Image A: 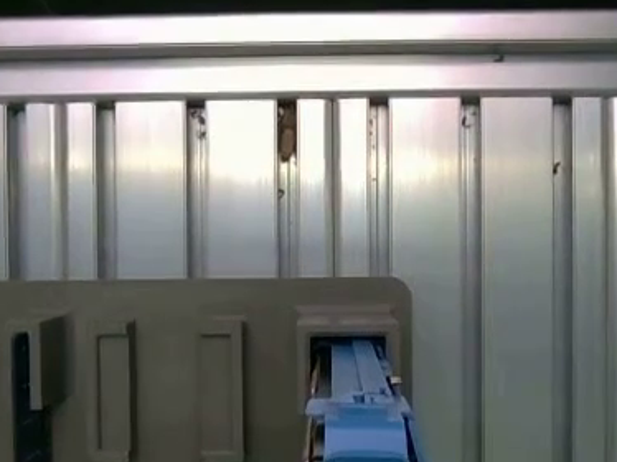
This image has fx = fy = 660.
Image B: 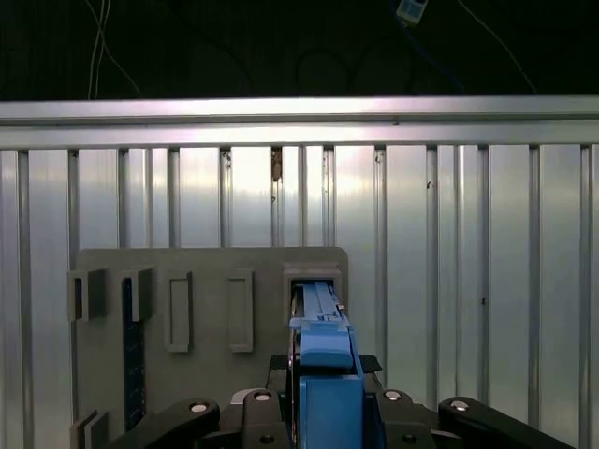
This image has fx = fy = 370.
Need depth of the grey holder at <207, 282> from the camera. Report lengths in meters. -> ~0.280 meters
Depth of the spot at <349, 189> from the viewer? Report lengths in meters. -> ~0.290 meters
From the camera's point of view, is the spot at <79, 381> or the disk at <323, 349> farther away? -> The spot at <79, 381>
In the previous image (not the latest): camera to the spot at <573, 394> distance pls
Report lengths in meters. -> ~0.284 meters
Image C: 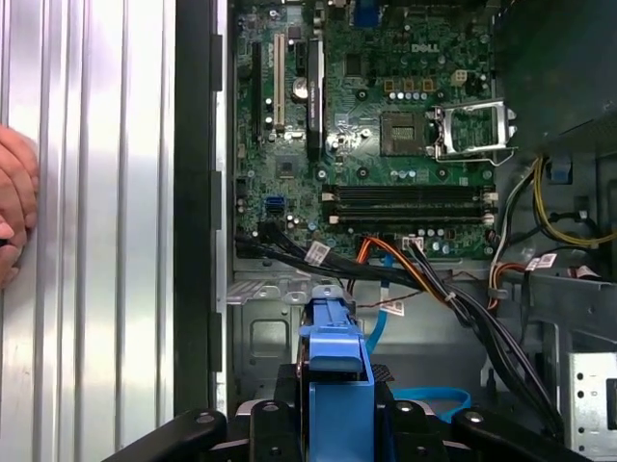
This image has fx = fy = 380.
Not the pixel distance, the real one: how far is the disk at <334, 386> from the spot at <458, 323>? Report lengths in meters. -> ~0.290 meters
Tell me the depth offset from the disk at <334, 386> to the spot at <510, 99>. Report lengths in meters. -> ~0.222 meters
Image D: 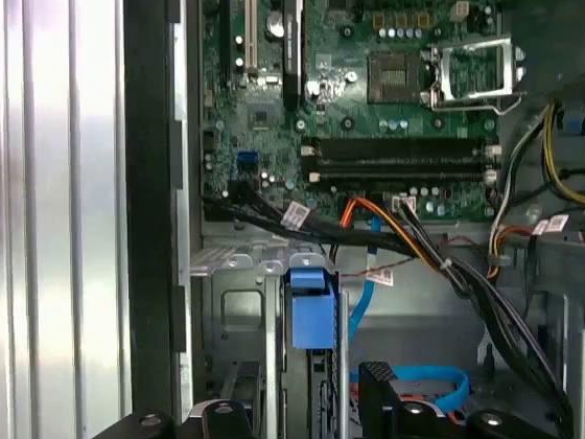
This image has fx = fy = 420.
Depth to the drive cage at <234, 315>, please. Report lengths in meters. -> ~0.361 meters
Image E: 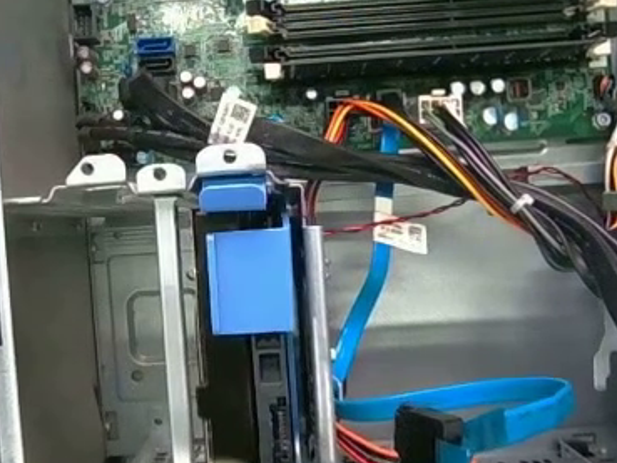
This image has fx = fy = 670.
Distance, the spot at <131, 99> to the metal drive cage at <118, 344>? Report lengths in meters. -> ~0.124 meters
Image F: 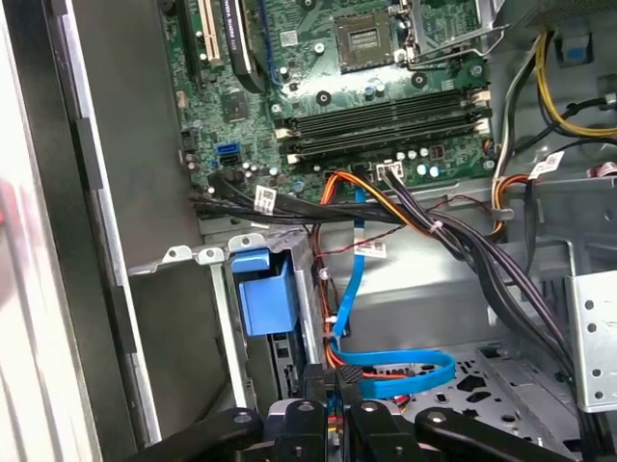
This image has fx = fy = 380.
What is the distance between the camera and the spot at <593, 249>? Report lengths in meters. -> ~0.197 meters
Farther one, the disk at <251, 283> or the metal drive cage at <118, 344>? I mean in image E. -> The metal drive cage
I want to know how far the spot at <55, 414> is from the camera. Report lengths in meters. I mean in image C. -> ~0.370 meters
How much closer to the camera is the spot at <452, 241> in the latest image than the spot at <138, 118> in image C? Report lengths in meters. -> 0.133 meters
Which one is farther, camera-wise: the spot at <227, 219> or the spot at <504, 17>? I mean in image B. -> The spot at <504, 17>
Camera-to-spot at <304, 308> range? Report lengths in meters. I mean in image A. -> ~0.275 meters
